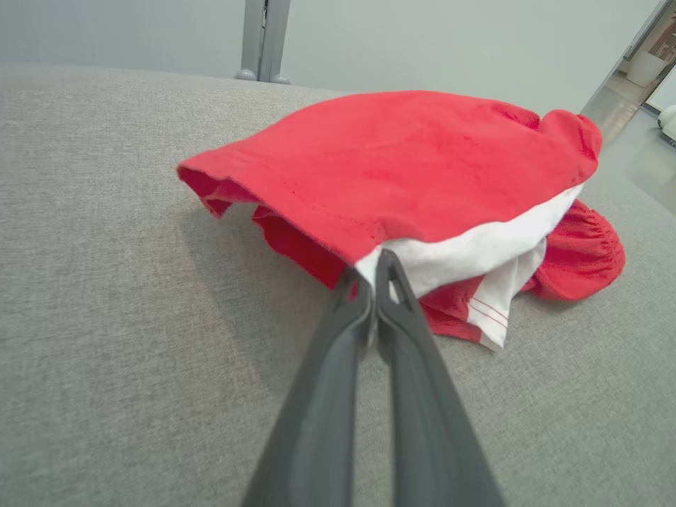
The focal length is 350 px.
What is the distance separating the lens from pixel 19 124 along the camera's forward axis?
206 mm

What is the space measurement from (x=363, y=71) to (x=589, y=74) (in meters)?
0.74

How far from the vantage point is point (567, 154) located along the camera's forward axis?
0.594 ft

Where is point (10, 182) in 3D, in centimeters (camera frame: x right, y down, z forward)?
(-16.3, -3.5, 17.4)

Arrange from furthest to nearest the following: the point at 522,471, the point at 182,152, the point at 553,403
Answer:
the point at 182,152 → the point at 553,403 → the point at 522,471

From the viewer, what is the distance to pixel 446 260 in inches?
4.70

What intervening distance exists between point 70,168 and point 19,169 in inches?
0.89

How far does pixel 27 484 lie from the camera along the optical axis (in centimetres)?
10.5

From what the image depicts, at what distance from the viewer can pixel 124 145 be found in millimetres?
215

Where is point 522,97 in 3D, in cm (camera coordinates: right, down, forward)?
(52.7, -44.6, 92.5)

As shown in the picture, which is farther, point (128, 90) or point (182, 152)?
point (128, 90)

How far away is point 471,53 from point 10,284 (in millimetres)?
916

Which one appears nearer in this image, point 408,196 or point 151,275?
point 408,196

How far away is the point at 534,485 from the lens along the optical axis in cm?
14.8

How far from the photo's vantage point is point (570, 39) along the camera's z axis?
82.7cm

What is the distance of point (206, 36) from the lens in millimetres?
588

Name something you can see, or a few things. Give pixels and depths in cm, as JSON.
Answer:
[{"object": "garment", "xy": [405, 168], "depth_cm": 14.8}]

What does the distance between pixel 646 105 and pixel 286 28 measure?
4107 mm
